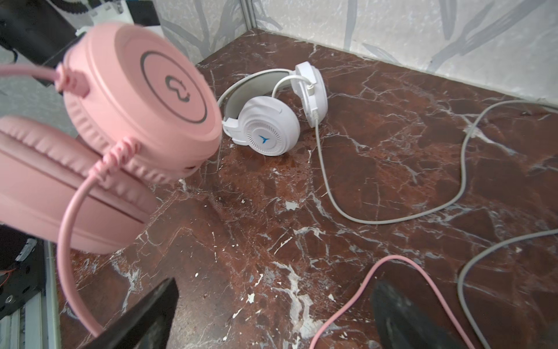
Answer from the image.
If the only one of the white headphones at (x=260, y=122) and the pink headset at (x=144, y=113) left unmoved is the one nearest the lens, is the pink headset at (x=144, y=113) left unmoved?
yes
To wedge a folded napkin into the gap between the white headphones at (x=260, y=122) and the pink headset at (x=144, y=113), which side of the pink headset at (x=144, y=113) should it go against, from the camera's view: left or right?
right
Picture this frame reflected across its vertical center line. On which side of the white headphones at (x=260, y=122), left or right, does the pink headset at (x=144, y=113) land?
right
